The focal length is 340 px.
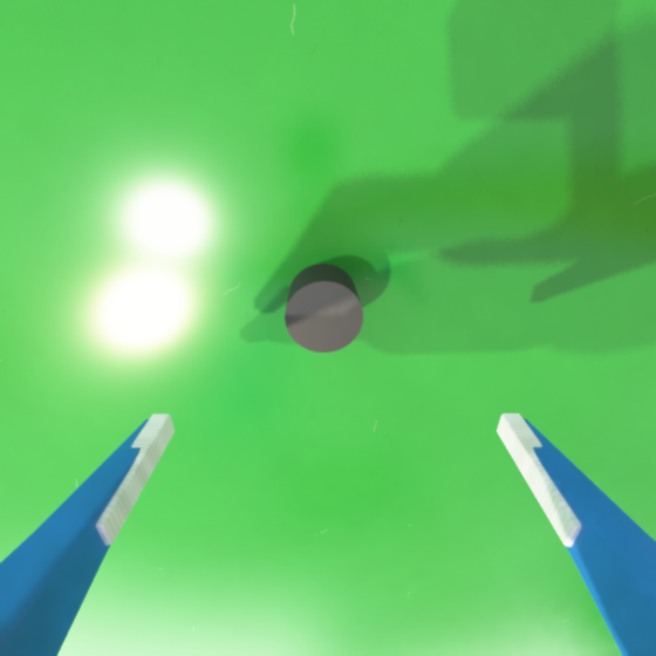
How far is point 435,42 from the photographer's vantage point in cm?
10.3

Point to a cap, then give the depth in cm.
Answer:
(323,309), 11.7 cm

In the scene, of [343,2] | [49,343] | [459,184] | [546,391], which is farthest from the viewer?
[546,391]

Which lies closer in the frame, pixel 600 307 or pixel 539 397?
pixel 600 307

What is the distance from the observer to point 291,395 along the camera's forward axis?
0.523 feet

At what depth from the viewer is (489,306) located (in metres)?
0.14

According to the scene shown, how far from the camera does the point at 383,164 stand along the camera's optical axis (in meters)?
0.12

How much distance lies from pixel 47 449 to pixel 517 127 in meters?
0.24

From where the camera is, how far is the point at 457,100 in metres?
0.11

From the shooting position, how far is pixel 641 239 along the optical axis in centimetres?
13.3

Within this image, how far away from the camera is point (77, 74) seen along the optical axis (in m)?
0.10

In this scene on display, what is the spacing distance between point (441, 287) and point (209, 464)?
145 mm

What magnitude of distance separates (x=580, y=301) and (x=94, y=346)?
20.7 cm

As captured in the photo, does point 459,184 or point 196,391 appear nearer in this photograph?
point 459,184

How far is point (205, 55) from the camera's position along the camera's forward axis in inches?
4.02

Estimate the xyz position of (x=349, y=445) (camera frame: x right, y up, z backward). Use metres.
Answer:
(0.011, -0.061, -0.175)

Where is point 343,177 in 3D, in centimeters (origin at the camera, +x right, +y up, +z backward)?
(0.6, 5.3, -11.9)

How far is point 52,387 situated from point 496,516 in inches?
9.76
